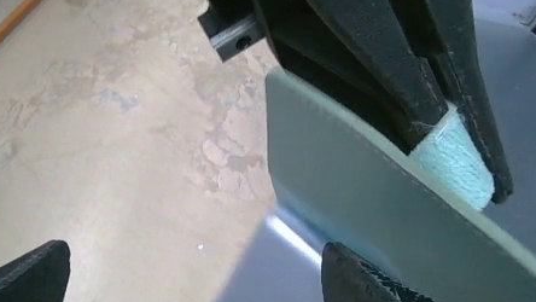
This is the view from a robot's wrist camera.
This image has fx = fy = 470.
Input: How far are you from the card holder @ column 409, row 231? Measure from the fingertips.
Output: approximately 6.4 cm
